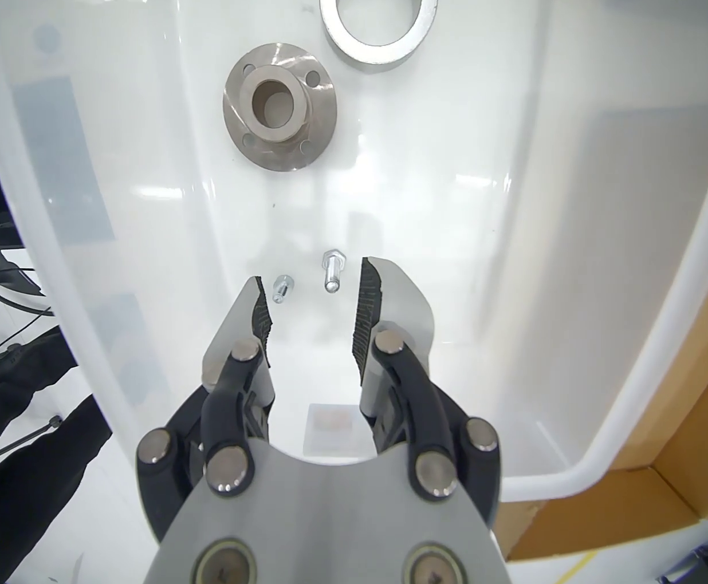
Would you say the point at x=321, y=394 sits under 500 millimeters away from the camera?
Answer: Yes
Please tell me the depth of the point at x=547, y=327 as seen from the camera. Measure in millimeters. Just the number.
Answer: 181
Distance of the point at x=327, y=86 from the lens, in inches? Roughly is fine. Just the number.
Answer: 5
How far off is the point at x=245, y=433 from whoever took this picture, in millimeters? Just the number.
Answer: 64
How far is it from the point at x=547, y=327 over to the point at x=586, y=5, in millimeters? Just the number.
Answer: 174
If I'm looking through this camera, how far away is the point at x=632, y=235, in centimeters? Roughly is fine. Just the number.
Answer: 13
